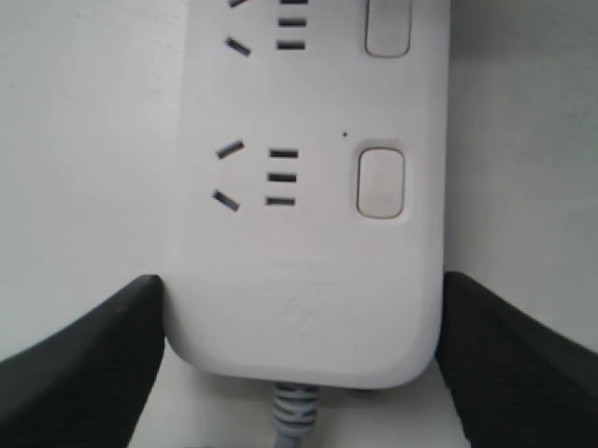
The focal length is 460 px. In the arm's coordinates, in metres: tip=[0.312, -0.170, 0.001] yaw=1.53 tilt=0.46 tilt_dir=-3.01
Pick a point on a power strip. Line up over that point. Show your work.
Power strip: at (304, 279)
Spot straight below the gripper: (303, 325)
Error right in the picture ≈ 0.000 m
Error up in the picture ≈ 0.013 m
Picture right, in the arm's axes = (cos(yaw), sin(yaw)) = (cos(1.53), sin(1.53)) = (0.041, 0.999)
Picture up, in the arm's axes = (-sin(yaw), cos(yaw)) = (-0.999, 0.041)
Move = error right × picture right + error up × picture up = 0.000 × (0.041, 0.999) + 0.013 × (-0.999, 0.041) = (-0.013, 0.001) m
Goal = tip + move = (0.312, -0.170) + (-0.013, 0.001) = (0.299, -0.169) m
Distance to move = √((-0.013)² + 0.001²) = 0.013 m
Lined up already (within 0.02 m)? 0.013 < 0.02, so yes
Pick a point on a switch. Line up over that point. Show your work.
Switch: at (389, 16)
Spot straight below the gripper: (303, 325)
Error right in the picture ≈ 0.022 m
Error up in the picture ≈ 0.080 m
Picture right, in the arm's axes = (cos(yaw), sin(yaw)) = (cos(1.53), sin(1.53)) = (0.041, 0.999)
Picture up, in the arm's axes = (-sin(yaw), cos(yaw)) = (-0.999, 0.041)
Move = error right × picture right + error up × picture up = 0.022 × (0.041, 0.999) + 0.080 × (-0.999, 0.041) = (-0.079, 0.025) m
Goal = tip + move = (0.312, -0.170) + (-0.079, 0.025) = (0.233, -0.145) m
Distance to move = √((-0.079)² + 0.025²) = 0.083 m
Lined up already (within 0.02 m)? 0.083 ≥ 0.02, so no
